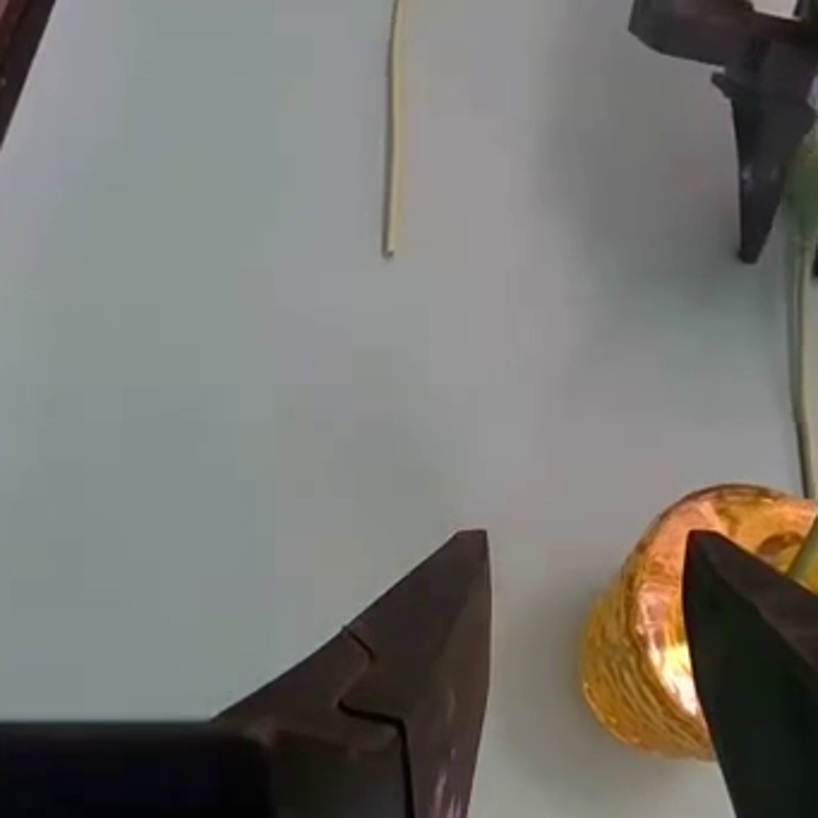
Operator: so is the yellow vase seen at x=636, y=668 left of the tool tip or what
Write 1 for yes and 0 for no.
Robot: 0
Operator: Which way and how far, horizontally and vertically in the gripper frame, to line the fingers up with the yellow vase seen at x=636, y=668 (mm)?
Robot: 18 mm to the right, 65 mm down
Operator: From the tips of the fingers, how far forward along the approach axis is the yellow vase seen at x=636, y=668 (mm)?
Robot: 63 mm
